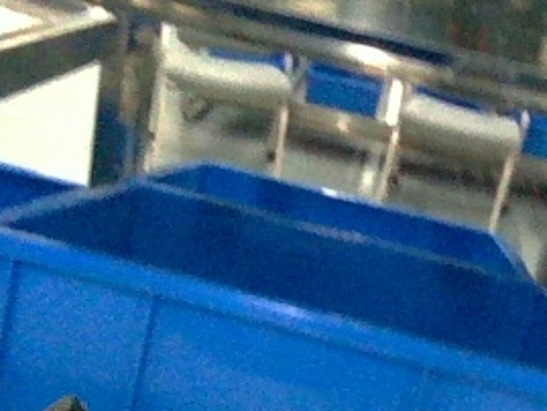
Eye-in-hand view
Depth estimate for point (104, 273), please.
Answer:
56 centimetres
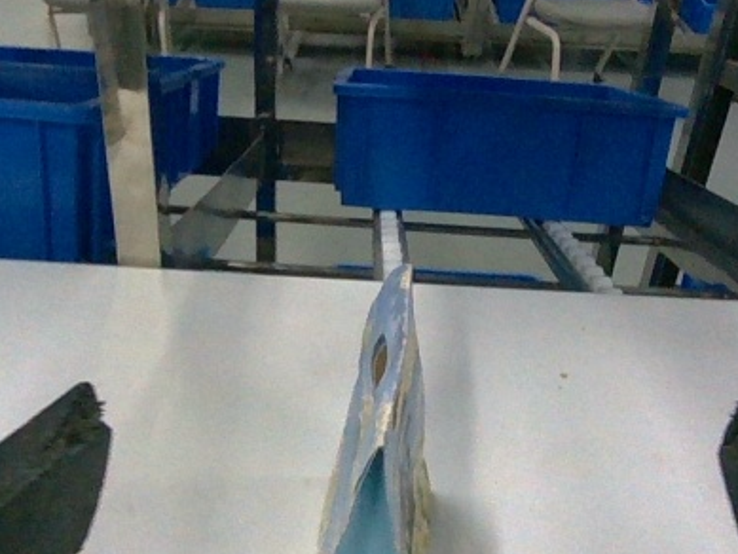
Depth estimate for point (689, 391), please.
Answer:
54 centimetres
